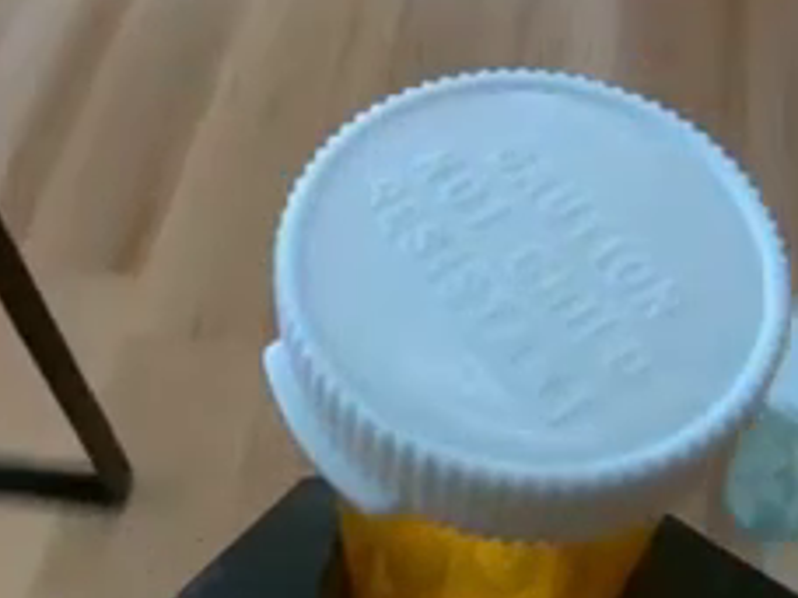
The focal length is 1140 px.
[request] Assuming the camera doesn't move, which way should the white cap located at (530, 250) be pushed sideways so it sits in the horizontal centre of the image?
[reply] left
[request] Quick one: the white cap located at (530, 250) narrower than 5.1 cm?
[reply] yes
